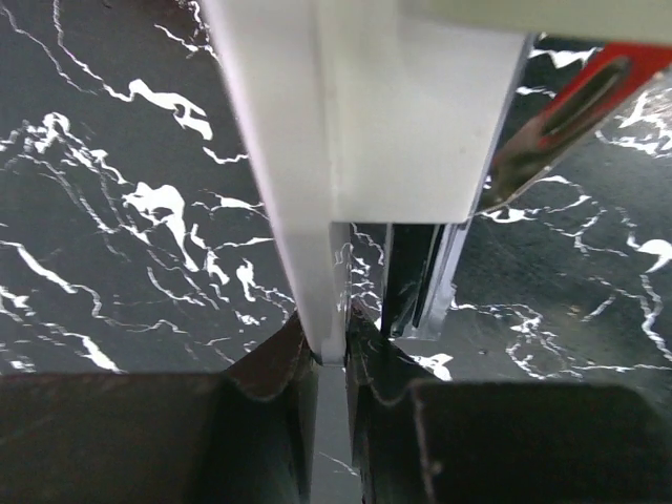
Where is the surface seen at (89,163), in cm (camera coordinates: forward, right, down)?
(23.1, -14.1, -5.3)

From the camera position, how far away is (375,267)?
198mm

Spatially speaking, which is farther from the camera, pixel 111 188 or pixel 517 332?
pixel 111 188

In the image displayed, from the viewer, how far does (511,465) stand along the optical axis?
30 millimetres

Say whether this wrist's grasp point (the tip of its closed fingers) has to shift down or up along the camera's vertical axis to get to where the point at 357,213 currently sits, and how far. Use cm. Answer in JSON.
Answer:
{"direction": "up", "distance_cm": 2.7}

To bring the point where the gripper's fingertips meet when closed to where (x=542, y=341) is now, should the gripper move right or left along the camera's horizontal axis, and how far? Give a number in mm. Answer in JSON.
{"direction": "right", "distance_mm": 95}

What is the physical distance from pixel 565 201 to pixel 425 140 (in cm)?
13.1

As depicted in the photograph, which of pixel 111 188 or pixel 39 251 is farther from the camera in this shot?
pixel 39 251

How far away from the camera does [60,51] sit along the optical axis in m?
0.22

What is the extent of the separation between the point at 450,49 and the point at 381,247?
144 mm

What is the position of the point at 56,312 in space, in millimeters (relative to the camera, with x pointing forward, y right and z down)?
(275, -191, 38)

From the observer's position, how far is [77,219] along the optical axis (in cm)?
24.6

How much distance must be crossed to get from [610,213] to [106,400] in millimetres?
184

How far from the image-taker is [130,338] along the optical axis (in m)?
0.26

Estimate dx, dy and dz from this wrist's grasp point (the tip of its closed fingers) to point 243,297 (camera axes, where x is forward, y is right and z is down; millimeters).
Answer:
(77, -50, 4)

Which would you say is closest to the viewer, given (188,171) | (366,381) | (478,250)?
(366,381)

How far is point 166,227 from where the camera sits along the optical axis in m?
0.23

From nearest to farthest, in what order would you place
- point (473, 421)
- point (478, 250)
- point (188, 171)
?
point (473, 421) < point (478, 250) < point (188, 171)

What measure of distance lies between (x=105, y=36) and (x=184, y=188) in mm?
85

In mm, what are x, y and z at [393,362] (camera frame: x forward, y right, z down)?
(88, 12, 23)

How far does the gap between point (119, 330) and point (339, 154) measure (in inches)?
9.90

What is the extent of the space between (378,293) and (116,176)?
160 mm

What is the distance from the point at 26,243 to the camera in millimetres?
264

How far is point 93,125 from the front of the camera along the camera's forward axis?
223 mm

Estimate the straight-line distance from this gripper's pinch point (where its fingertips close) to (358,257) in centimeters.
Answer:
5.4

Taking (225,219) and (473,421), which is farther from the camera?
(225,219)

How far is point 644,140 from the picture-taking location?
15.2cm
